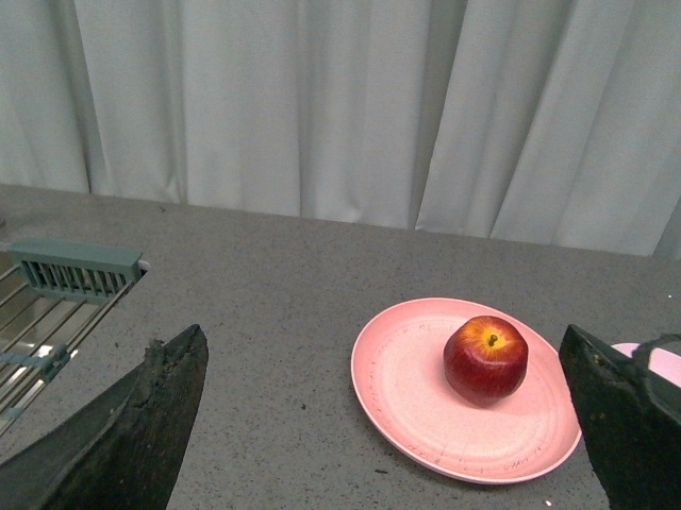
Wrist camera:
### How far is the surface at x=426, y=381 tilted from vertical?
90°

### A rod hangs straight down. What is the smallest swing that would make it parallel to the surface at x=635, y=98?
1°

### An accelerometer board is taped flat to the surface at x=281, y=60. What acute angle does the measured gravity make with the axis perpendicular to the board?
89°

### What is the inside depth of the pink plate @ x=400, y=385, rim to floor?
24 millimeters

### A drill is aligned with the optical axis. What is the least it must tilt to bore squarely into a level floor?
58°

